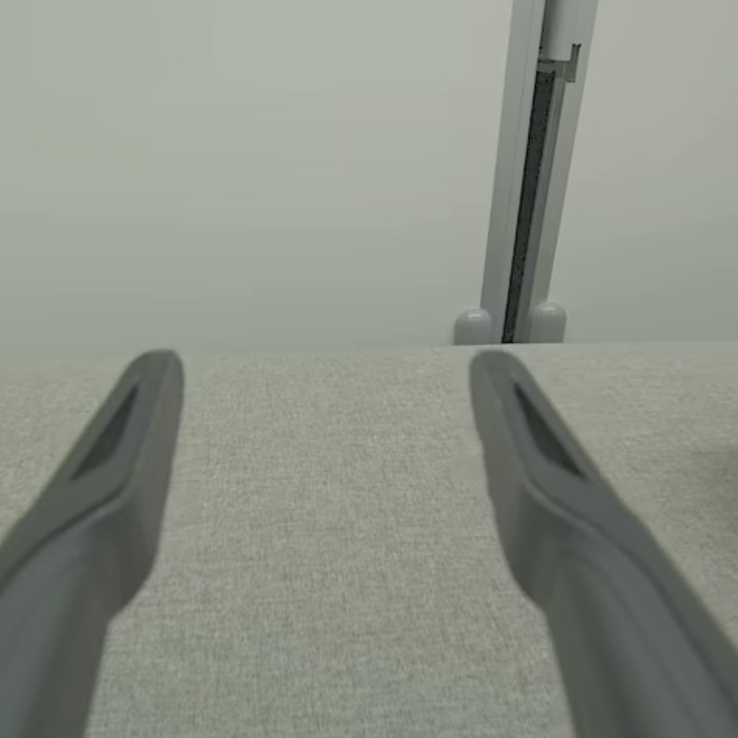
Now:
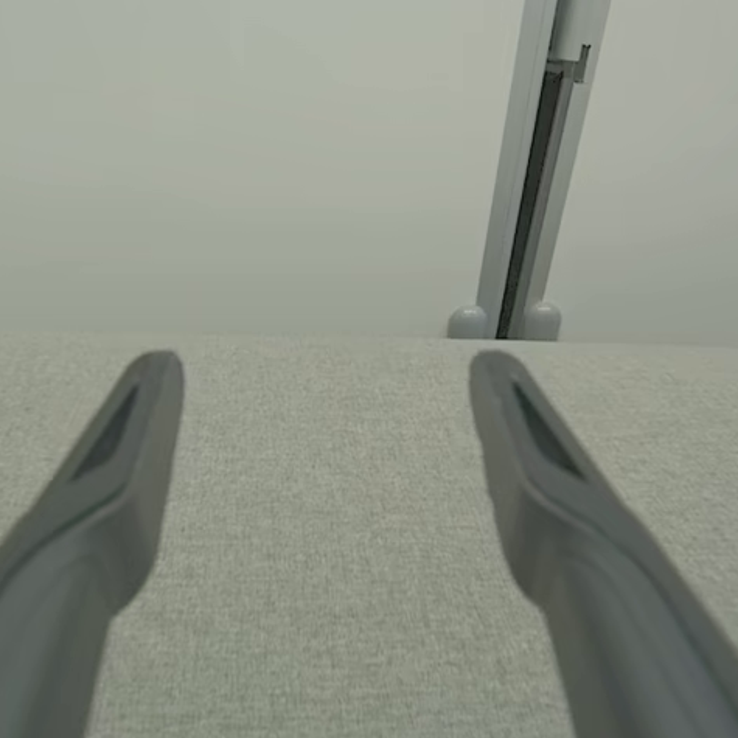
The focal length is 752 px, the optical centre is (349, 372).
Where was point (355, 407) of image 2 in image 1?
[363, 421]
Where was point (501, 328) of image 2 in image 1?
[506, 332]
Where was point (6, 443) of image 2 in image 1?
[18, 475]
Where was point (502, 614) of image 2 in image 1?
[521, 623]
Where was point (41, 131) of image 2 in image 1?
[38, 159]
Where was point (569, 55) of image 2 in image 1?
[560, 54]
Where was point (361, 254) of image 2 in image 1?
[362, 263]
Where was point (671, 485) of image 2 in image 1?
[684, 483]
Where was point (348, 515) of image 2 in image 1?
[362, 530]
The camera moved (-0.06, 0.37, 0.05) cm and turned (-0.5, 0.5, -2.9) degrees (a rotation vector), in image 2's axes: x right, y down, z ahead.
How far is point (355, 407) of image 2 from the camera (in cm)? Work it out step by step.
Match in image 1: (363, 421)
Lens distortion: small
With the camera's turn undone = (363, 421) rotated by (0.5, -0.5, 2.9) degrees = (354, 415)
Shift in y = 415 - 407 = 8 px, too small to triangulate
Depth by eye ≈ 38.3 cm
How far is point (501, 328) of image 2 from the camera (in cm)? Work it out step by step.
Match in image 1: (506, 332)
Lens distortion: small
With the camera's turn undone = (506, 332) rotated by (0.5, -0.5, 2.9) degrees = (501, 333)
Shift in y = 333 - 328 = 5 px, too small to triangulate
Depth by eye ≈ 86.8 cm
